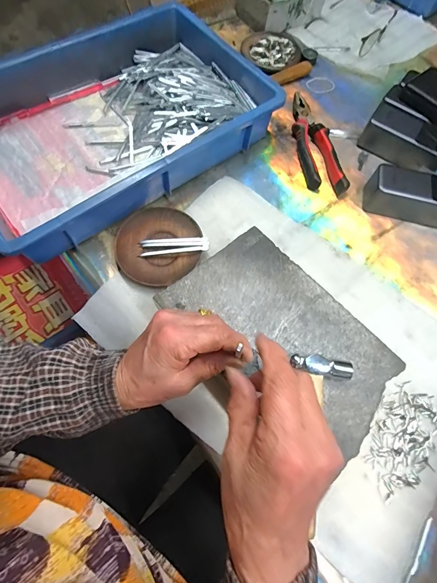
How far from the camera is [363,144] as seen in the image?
20.85 inches

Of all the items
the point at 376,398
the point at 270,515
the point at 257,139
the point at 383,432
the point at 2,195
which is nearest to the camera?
the point at 270,515

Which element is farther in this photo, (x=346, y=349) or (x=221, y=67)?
(x=221, y=67)

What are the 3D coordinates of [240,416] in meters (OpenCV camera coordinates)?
(0.014, 0.080, 0.208)

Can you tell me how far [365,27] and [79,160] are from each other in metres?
0.639

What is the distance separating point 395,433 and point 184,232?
356 millimetres

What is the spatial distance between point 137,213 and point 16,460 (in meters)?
0.325

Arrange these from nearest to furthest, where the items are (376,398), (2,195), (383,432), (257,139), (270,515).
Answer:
(270,515)
(376,398)
(383,432)
(2,195)
(257,139)

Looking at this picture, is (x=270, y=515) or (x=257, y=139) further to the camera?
(x=257, y=139)

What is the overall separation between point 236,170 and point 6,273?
56.5 cm

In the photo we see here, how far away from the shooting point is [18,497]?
296mm

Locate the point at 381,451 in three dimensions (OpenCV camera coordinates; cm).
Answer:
(18.2, 17.7, 36.1)

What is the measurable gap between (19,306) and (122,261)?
39.9cm

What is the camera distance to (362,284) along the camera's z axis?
1.434 feet

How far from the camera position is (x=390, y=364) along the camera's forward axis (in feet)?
1.107

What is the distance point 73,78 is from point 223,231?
34.9 cm

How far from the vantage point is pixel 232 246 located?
383 mm

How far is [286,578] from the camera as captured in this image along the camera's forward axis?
18.6 centimetres

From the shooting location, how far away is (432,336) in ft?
1.340

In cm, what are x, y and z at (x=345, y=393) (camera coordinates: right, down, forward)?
(12.8, 10.2, 32.7)

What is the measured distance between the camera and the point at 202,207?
470 millimetres

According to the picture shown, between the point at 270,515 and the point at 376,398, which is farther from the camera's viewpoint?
the point at 376,398

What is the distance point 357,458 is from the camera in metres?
0.360
